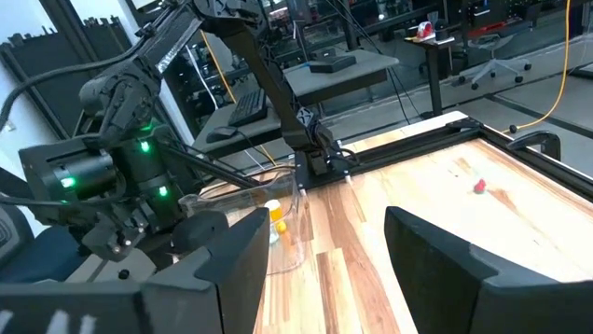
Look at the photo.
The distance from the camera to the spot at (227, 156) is 1.08 m.
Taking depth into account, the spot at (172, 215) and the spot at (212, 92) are 3.58 m apart.
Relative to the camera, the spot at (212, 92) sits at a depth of 3.68 m.
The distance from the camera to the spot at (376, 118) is 3.29 m.
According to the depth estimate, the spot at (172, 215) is 0.34 m from the camera.
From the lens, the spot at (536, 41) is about 3.31 m away.
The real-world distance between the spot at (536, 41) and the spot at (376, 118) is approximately 2.03 m.
